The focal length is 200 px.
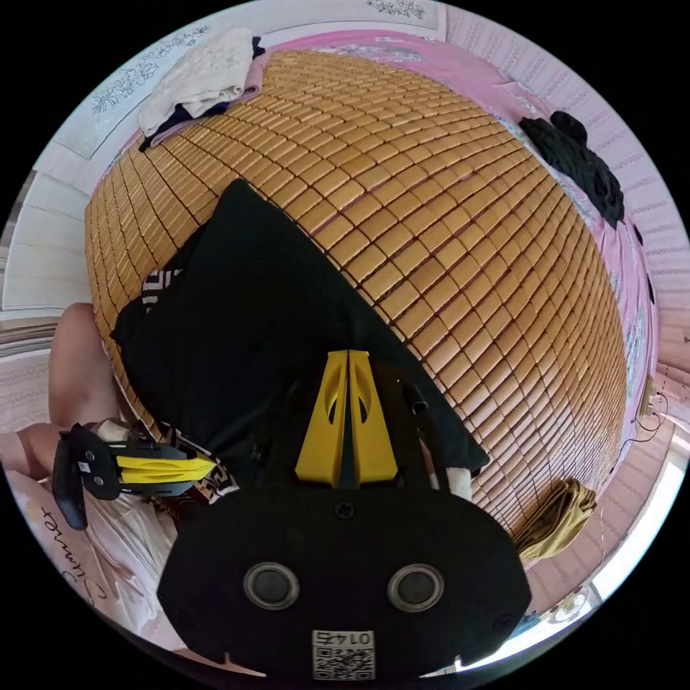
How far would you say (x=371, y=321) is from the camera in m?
0.150

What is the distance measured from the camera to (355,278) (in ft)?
0.493

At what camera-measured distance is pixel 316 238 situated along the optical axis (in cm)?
14.7

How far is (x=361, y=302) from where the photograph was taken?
148mm

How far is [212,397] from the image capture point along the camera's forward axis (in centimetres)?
16.3

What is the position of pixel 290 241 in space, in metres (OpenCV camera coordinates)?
(-0.042, -0.089, 0.145)

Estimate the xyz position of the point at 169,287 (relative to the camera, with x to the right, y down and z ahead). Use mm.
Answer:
(-176, -66, 154)

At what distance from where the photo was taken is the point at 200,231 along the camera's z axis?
146 mm

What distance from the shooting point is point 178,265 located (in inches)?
5.92

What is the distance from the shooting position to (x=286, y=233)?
0.473ft

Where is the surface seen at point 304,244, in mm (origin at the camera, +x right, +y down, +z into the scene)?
(-30, -85, 145)

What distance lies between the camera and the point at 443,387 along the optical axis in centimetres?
15.7
